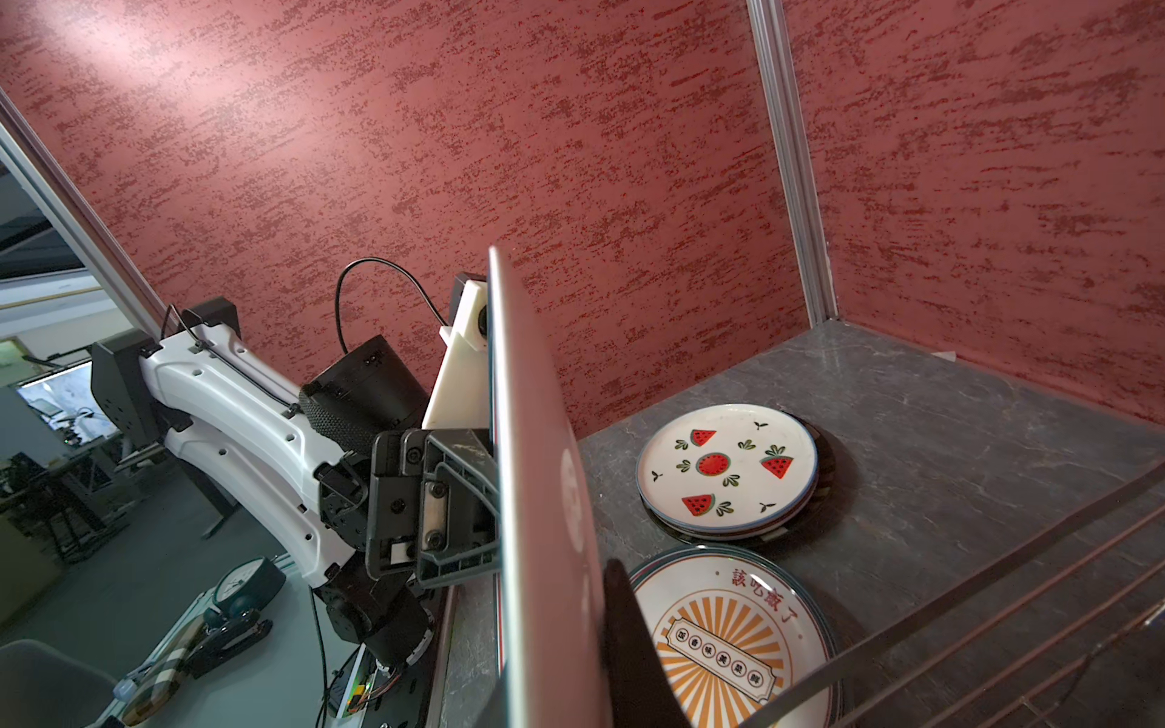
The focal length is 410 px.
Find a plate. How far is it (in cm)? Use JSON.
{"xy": [726, 471], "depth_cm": 48.8}
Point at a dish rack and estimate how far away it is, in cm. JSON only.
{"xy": [1033, 704], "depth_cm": 25.9}
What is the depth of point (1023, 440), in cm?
40.3
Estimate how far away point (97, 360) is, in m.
0.331
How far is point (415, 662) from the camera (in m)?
0.451
